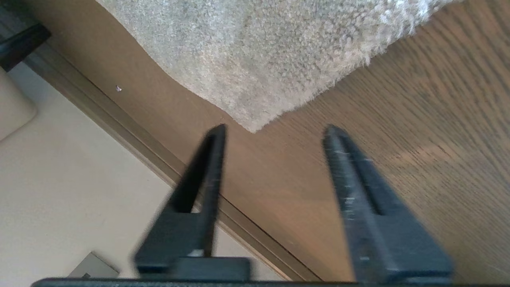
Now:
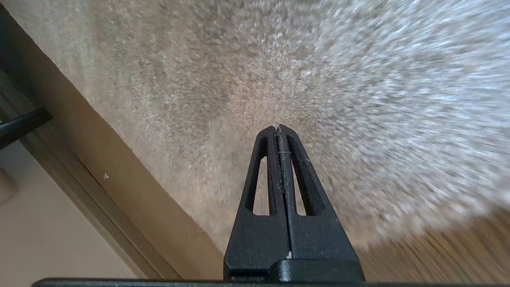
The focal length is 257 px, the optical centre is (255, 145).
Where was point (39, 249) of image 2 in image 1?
[74, 161]
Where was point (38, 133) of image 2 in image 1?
[41, 54]
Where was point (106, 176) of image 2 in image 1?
[119, 89]
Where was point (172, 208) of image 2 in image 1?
[189, 102]
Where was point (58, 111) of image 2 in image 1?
[55, 21]
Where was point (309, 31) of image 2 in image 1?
out of view
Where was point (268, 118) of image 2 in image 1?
out of view
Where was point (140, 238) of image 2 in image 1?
[162, 149]
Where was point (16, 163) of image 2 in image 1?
[29, 86]
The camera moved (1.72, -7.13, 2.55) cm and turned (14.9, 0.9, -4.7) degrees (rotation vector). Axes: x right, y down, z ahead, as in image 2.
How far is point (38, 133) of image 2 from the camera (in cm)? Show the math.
In image 1: (41, 54)
Lens distortion: small
Without the rotation = (41, 54) rotated by (-14.9, -0.9, 4.7) degrees = (53, 107)
Disparity in y = 107 - 133 = -26 px
Pixels from centre = 107 - 145 = -38 px
Depth = (focal length * move down - pixels from centre * move ahead) / disparity = (257 * (-7.13) - (-38) * 2.55) / (-26) = (-1832.41 - (-96.9)) / (-26) = -1735.51 / (-26) = 66.8 cm
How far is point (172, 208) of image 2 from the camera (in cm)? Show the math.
In image 1: (189, 102)
Lens distortion: small
Without the rotation = (189, 102) rotated by (-14.9, -0.9, 4.7) degrees = (186, 164)
Disparity in y = 164 - 208 = -44 px
Pixels from centre = 164 - 145 = 19 px
Depth = (focal length * move down - pixels from centre * move ahead) / disparity = (257 * (-7.13) - 19 * 2.55) / (-44) = (-1832.41 - 48.45) / (-44) = -1880.86 / (-44) = 42.7 cm
